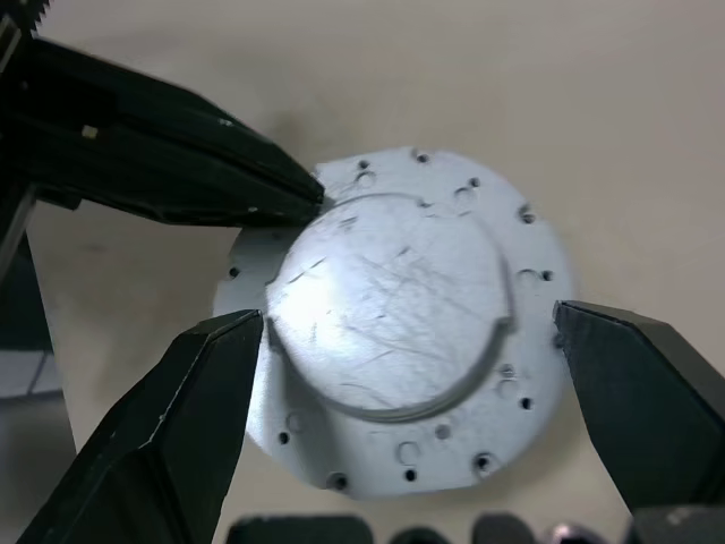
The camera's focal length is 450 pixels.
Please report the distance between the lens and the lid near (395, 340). 101 millimeters
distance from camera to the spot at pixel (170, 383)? 65 millimeters
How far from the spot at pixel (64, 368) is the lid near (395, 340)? 128 millimeters
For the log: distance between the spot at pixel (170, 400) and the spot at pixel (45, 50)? 87 millimeters
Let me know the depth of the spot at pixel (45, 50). 98 millimeters
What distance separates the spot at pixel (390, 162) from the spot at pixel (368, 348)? 51 millimeters
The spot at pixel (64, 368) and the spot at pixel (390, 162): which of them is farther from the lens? The spot at pixel (64, 368)
